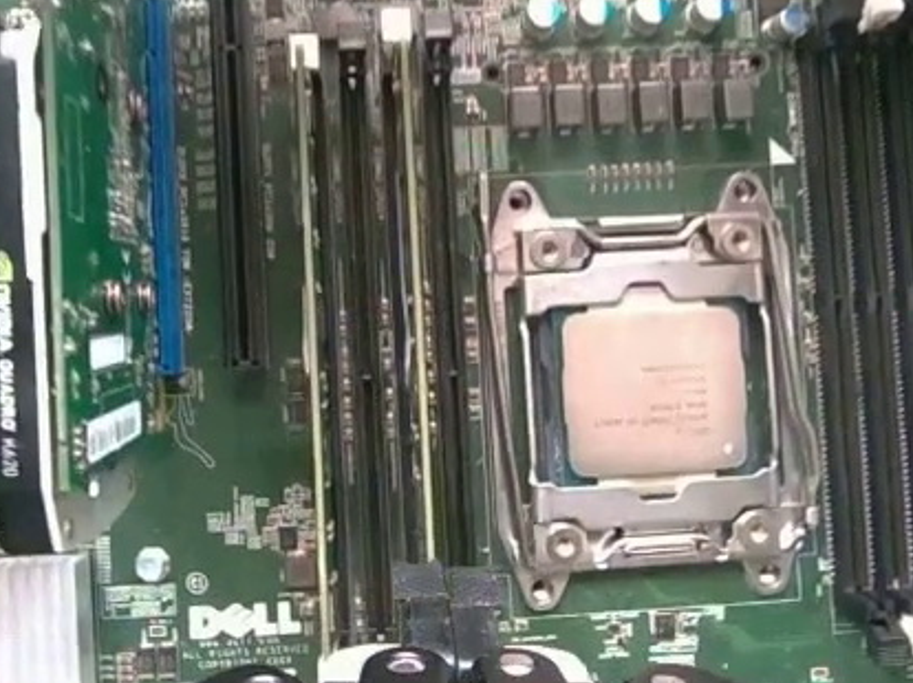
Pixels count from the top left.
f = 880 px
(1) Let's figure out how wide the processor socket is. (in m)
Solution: My estimate is 0.043 m.
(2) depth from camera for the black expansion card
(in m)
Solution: The camera is 0.142 m from the black expansion card.
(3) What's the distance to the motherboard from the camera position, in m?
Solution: 0.210 m from the camera.
